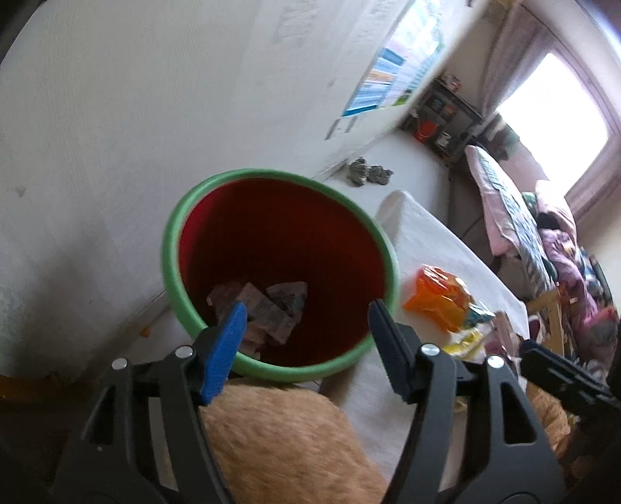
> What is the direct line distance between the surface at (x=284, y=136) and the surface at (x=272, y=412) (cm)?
53.1
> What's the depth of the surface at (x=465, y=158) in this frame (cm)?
193.8
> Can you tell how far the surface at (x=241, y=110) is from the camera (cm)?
32.6
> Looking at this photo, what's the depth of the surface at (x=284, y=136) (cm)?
51.4
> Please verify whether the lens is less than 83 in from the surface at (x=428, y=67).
Yes.
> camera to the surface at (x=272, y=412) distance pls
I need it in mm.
115
